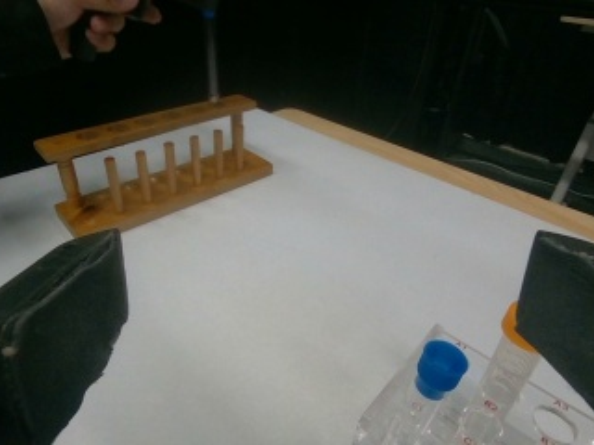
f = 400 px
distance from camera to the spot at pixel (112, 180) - 37 cm
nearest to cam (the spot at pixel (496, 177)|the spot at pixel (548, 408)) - the spot at pixel (548, 408)
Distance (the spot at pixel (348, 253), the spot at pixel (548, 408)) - 22 cm
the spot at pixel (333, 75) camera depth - 154 cm
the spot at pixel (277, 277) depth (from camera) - 35 cm
